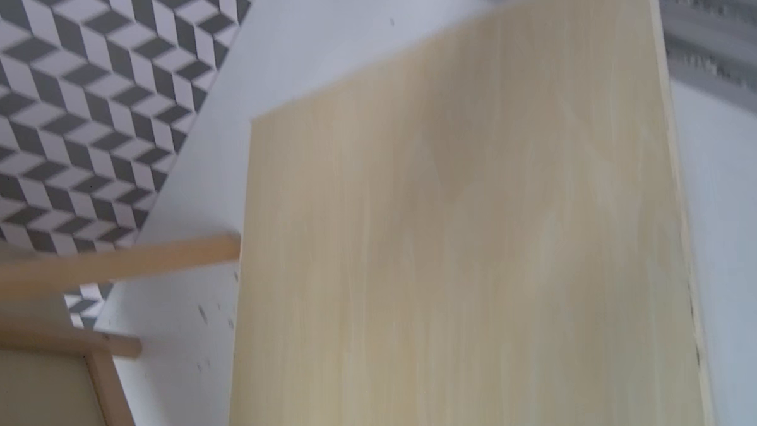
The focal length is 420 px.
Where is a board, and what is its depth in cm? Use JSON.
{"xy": [468, 340], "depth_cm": 21.3}
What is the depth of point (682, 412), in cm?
16.2
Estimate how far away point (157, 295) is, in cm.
40.4
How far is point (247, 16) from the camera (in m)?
0.399
